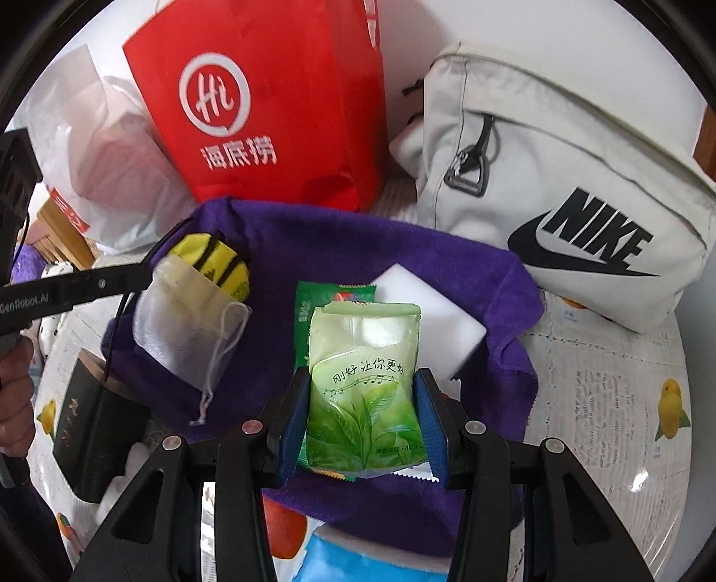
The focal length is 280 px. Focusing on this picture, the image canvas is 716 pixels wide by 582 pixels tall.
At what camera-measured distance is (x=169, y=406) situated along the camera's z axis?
0.504ft

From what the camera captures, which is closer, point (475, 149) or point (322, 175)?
point (475, 149)

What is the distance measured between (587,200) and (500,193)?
0.220ft

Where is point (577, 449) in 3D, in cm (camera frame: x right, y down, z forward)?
(15.5, 10.5, 13.4)

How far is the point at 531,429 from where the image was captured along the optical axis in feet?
0.492

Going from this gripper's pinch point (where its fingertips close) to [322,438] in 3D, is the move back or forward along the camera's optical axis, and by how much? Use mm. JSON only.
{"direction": "back", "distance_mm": 31}

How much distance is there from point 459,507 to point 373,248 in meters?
0.197

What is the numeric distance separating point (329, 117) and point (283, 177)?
7.7 cm

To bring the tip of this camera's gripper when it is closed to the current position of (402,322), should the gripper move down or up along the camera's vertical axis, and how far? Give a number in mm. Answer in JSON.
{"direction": "up", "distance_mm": 29}

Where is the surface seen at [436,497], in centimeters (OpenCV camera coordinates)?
(4.2, 11.1, 12.7)

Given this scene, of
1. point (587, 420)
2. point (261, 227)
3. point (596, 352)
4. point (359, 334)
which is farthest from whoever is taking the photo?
point (261, 227)

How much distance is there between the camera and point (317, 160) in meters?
0.202

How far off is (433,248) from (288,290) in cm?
12.3

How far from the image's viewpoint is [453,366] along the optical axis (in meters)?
0.148

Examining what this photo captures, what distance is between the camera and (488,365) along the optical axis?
15.2 cm

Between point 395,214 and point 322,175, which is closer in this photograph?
point 322,175

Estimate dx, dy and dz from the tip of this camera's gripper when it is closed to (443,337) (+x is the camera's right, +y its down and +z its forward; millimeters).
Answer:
(46, -17, 29)

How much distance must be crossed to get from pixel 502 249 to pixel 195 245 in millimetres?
273

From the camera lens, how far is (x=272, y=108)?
16.4 centimetres

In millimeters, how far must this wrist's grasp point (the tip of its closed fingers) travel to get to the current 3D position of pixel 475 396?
71

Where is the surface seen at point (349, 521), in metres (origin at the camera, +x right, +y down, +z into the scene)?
(-0.007, 0.110, 0.108)

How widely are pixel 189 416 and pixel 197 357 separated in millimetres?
48

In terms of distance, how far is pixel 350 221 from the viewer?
22.2 cm

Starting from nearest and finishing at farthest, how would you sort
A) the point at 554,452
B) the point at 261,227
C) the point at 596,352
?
the point at 554,452 → the point at 596,352 → the point at 261,227

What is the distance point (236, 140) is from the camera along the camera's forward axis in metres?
0.196

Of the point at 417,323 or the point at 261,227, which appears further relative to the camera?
the point at 261,227

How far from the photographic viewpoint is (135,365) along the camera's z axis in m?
0.181
